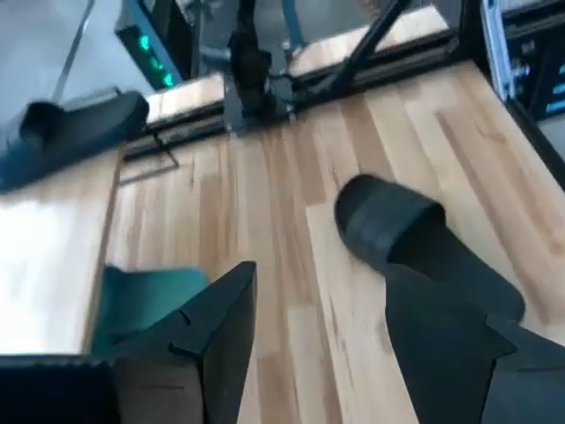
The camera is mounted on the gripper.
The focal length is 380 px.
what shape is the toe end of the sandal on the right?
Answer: it's rounded.
If I'm looking through this camera, how far away is the loose black slide at (419, 240)? Round it.
Answer: The loose black slide at (419, 240) sits 17in from the camera.
What's the depth of the point at (397, 364) in this frame? Round it.
Answer: Looking through the camera, the point at (397, 364) is about 16in away.
Tell me how far into the scene the point at (73, 154) sits, measured from the camera. Round it.
Answer: The range from the camera to the point at (73, 154) is 19in.
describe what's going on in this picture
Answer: a gripper's two dark fingers reach in over a striped wooden work surface. there are dark slide sandals on the left and right, and a teal object partly hidden behind the left finger. black frame bars and some equipment with green lights sit at the back.
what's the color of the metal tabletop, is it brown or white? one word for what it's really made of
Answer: wood
